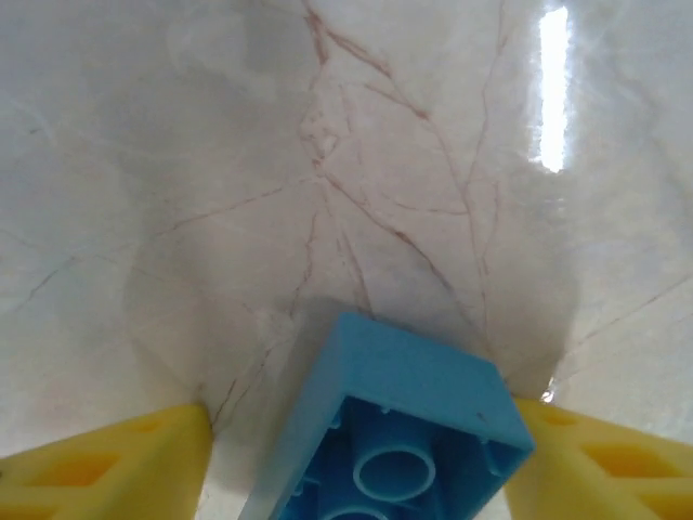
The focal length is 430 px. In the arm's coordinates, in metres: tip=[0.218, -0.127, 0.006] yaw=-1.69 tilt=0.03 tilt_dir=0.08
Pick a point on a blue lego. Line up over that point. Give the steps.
Blue lego: pixel (405, 428)
Spot straight below the gripper: (348, 422)
Gap right in the image ~ 0.009 m
Gap up in the image ~ 0.018 m
Image right, in the arm's axes = (cos(yaw), sin(yaw)) = (cos(-1.69), sin(-1.69)) = (-0.119, -0.993)
Image up, in the arm's axes = (-sin(yaw), cos(yaw)) = (0.993, -0.119)
Move = gap right * image right + gap up * image up = 0.009 * (-0.119, -0.993) + 0.018 * (0.993, -0.119) = (0.017, -0.011) m
Goal = tip + move = (0.218, -0.127) + (0.017, -0.011) = (0.235, -0.138) m
Distance to move = sqrt(0.017**2 + (-0.011)**2) = 0.02025 m
Lined up before moving (within 0.02 m)? 0.02025 >= 0.02, so no
